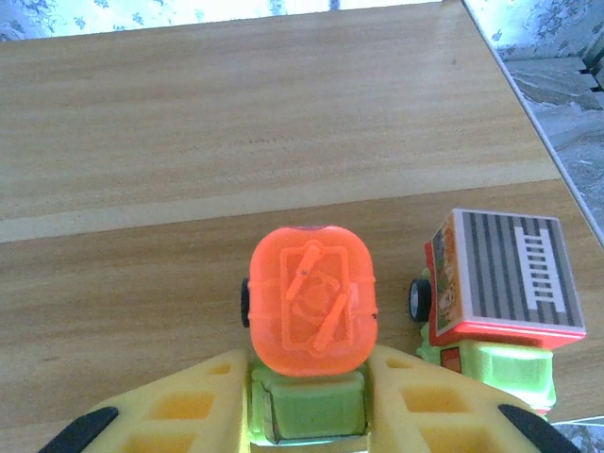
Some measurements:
> With respect to the toy, is the orange-topped car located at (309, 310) on the right or the left as seen in the photo?
left
> Is the measured width of the orange-topped car above 1 cm?
yes
